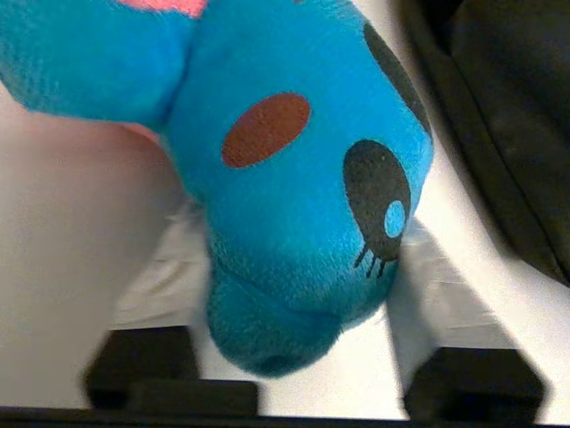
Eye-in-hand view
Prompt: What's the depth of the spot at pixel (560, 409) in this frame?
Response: That's 23.5 cm.

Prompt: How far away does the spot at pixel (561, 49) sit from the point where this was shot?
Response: Around 27.7 cm.

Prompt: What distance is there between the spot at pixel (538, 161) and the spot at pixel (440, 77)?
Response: Somewhere around 9.1 cm.

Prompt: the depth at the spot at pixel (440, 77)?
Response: Maybe 29.7 cm.

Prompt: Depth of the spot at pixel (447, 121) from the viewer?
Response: It's about 30.2 cm away.

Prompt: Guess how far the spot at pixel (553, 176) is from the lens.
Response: Somewhere near 25.6 cm.

